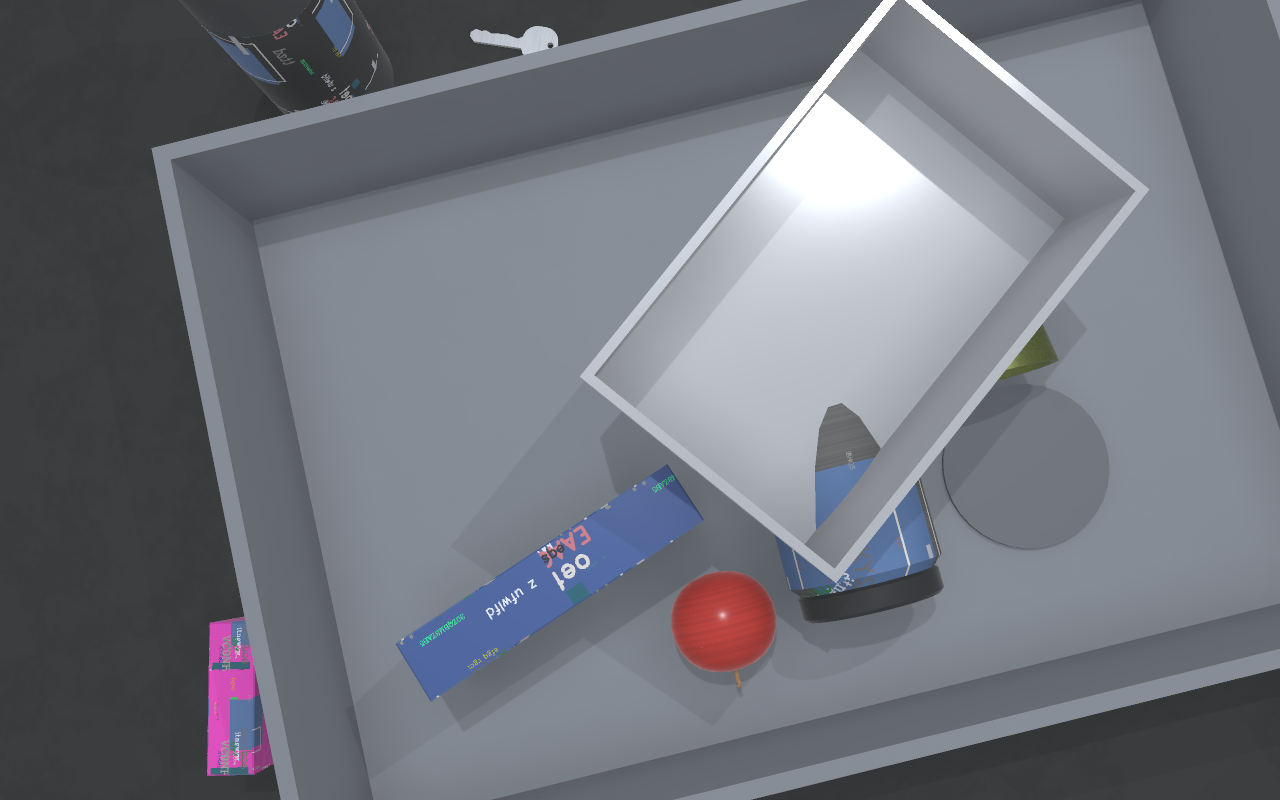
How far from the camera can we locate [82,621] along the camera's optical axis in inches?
27.24

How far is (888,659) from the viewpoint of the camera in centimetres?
67.1

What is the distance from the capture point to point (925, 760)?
0.67 metres

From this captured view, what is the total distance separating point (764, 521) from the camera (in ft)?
1.71

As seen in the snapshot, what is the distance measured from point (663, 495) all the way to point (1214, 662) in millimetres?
285

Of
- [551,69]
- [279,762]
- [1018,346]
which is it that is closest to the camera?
[1018,346]

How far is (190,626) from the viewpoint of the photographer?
689 mm

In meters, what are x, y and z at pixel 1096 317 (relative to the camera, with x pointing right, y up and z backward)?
(0.281, 0.051, -0.692)

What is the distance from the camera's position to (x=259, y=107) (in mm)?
729

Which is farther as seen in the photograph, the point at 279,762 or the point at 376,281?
the point at 376,281

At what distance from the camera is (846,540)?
53.8cm

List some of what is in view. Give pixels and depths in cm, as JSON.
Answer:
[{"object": "box", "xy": [549, 582], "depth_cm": 58.6}, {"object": "bin", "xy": [865, 278], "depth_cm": 60.4}]

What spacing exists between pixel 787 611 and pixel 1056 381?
0.22 metres

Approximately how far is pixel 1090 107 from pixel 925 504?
28.7 centimetres

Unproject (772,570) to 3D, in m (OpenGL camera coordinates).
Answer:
(0.080, -0.103, -0.679)

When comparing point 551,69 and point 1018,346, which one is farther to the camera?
point 551,69

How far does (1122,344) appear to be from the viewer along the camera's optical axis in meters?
0.69

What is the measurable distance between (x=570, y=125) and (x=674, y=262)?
209mm
